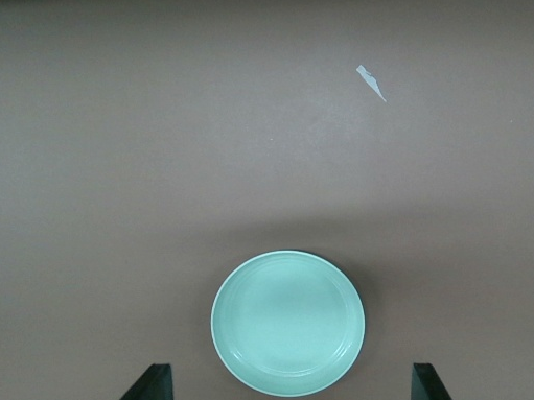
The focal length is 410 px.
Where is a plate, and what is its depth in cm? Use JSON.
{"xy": [286, 313], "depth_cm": 54.1}
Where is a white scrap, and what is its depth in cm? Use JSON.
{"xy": [363, 71], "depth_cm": 50.5}
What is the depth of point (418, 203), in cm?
52.5
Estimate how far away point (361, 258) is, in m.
0.536
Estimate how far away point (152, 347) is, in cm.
55.5
